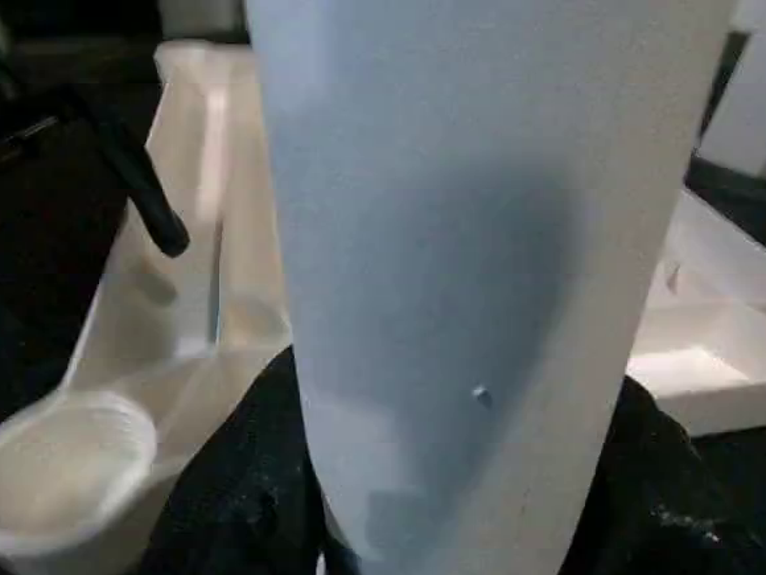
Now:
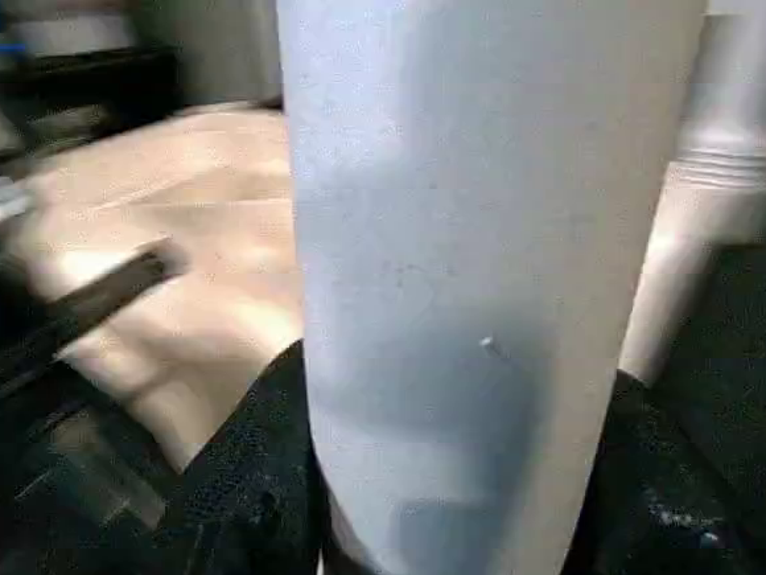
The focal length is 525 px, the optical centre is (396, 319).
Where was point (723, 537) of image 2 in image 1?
on the gripper
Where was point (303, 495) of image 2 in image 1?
on the gripper
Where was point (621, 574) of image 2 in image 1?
on the gripper
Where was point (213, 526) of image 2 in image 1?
on the gripper
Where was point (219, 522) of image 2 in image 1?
on the gripper
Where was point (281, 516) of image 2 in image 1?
on the gripper
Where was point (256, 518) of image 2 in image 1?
on the gripper
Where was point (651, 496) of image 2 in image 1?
on the gripper
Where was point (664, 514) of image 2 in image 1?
on the gripper
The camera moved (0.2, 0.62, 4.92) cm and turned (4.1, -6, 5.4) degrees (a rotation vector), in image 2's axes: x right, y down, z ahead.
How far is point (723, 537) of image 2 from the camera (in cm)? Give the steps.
Same point in image 1: it moves with the camera, so can't triangulate
Depth by eye ≈ 5.7 cm
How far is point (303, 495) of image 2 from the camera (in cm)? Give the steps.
Same point in image 1: it moves with the camera, so can't triangulate
Depth by eye ≈ 6.8 cm
